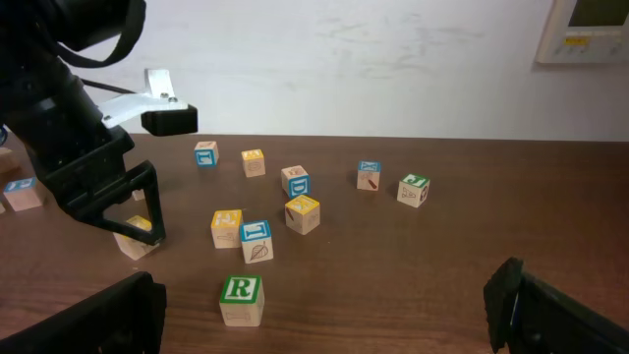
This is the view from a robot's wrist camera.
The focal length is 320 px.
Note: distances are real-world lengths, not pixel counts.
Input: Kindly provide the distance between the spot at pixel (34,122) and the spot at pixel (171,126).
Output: It's about 97mm.
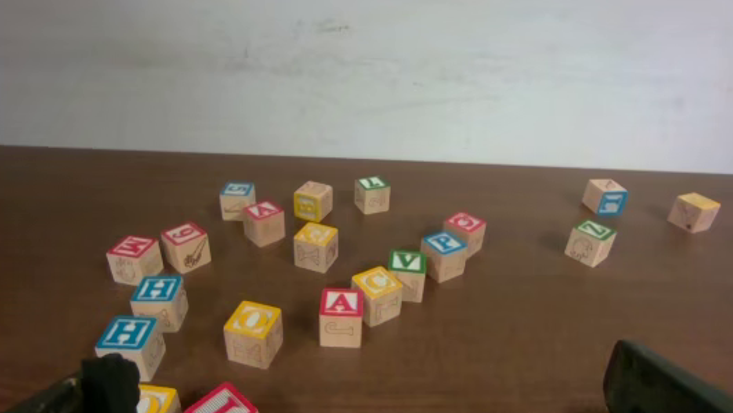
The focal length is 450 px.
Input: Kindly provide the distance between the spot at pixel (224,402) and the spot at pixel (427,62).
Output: It's about 458mm.
